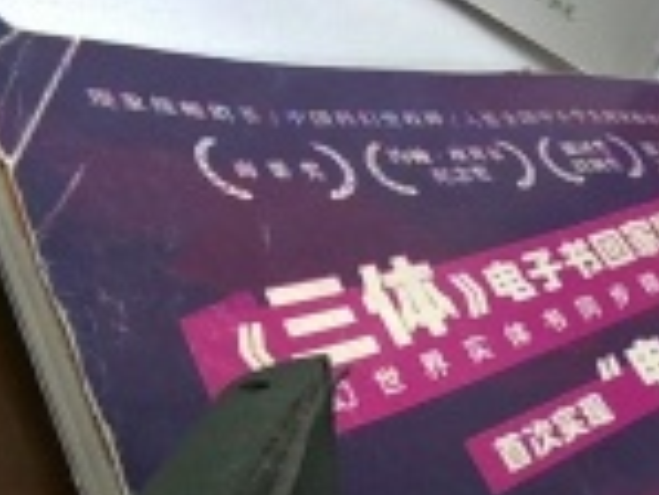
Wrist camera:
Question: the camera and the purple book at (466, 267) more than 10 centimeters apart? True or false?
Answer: True

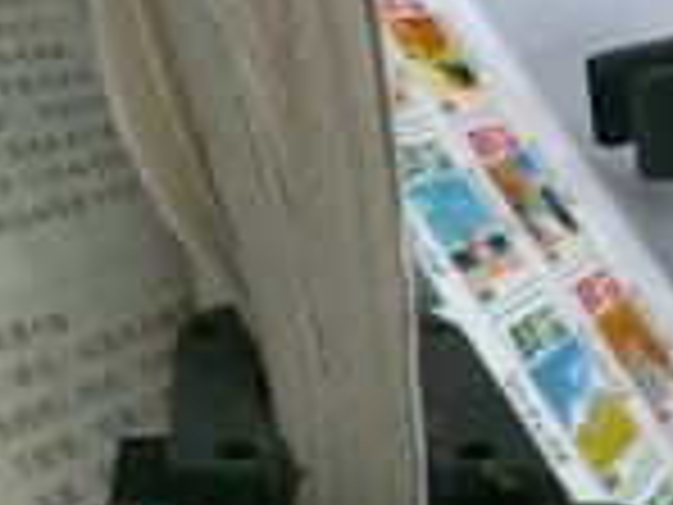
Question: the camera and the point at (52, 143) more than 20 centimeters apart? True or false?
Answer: False

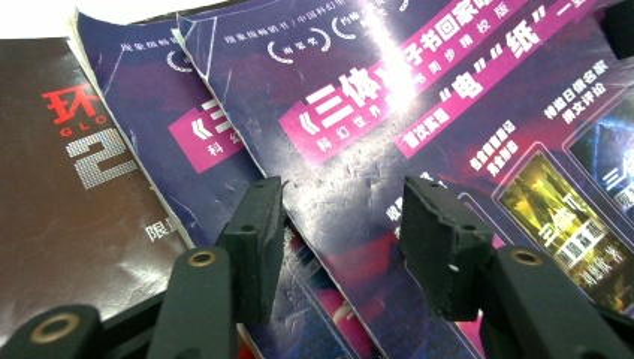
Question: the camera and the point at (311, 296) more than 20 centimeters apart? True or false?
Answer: False

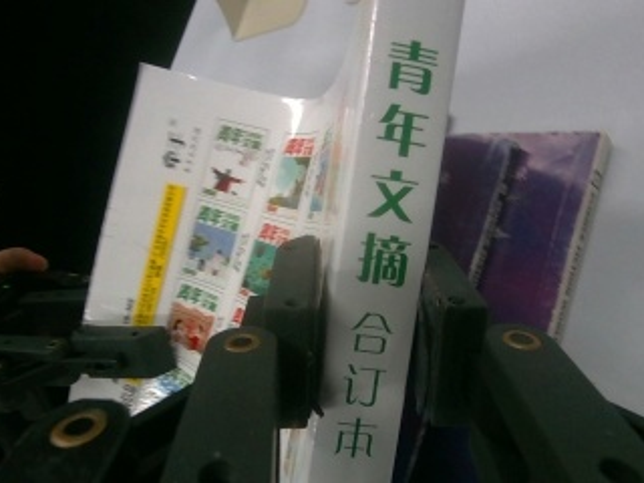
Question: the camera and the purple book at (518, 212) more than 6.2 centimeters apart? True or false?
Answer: True

